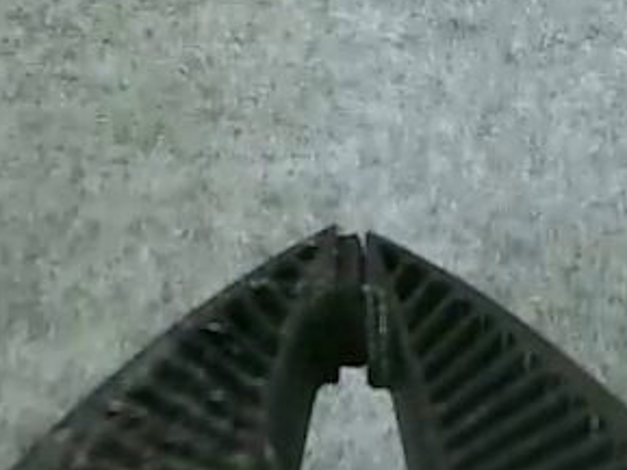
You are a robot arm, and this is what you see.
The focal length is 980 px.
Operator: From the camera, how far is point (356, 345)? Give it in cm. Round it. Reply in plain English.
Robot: The z-distance from the camera to point (356, 345) is 13 centimetres.
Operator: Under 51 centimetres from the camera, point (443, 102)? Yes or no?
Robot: yes
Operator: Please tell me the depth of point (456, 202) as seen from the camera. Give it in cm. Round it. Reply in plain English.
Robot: Point (456, 202) lies at roughly 20 centimetres from the camera.
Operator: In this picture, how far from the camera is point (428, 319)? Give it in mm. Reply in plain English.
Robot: Relative to the camera, point (428, 319) sits at a depth of 118 millimetres.
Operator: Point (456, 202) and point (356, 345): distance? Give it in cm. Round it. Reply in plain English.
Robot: Point (356, 345) lies at a distance from point (456, 202) of about 8 centimetres.
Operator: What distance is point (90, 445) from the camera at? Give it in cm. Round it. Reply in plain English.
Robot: Point (90, 445) lies at roughly 10 centimetres from the camera.
